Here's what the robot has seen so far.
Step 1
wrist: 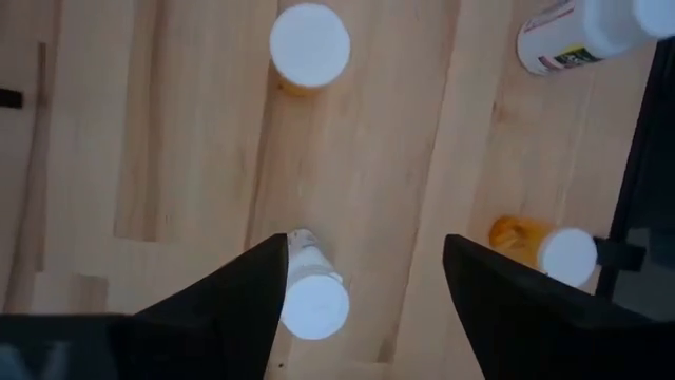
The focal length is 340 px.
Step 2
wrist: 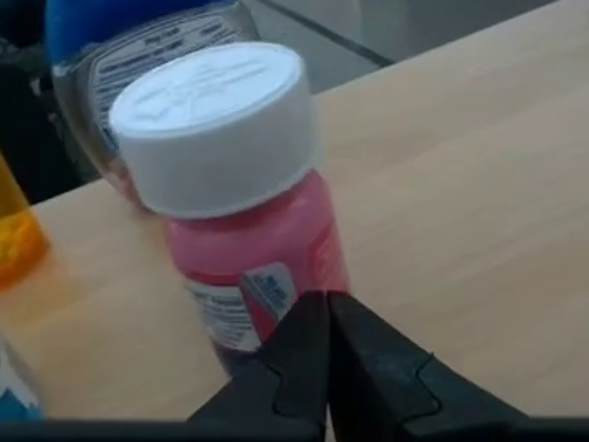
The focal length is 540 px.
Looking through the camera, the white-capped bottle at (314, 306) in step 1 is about 188 millimetres away.
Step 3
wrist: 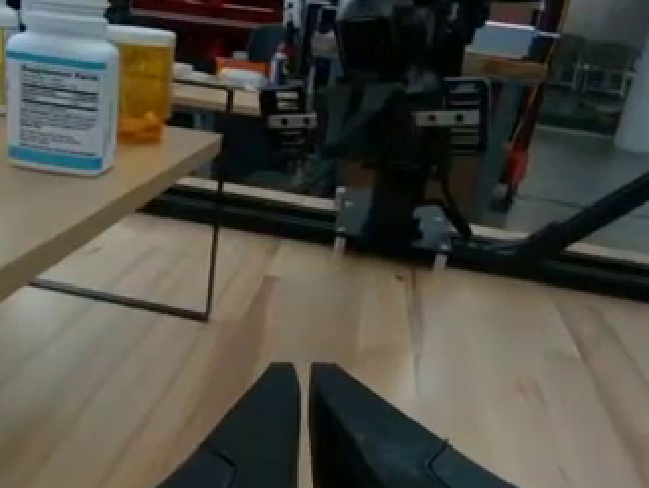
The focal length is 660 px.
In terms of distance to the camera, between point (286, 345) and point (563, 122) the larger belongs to point (563, 122).
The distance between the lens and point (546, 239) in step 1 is 238 millimetres.
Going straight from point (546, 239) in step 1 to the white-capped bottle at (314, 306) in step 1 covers 170 millimetres.
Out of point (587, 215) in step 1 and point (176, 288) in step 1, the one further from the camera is point (587, 215) in step 1.
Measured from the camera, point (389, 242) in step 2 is 167 millimetres away.
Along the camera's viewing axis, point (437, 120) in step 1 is 276 millimetres out.
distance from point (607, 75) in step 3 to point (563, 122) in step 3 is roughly 406 millimetres
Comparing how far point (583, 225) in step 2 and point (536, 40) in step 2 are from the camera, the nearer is point (583, 225) in step 2.
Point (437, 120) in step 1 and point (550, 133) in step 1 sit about 108 millimetres from each other.
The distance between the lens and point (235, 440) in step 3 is 74 millimetres.
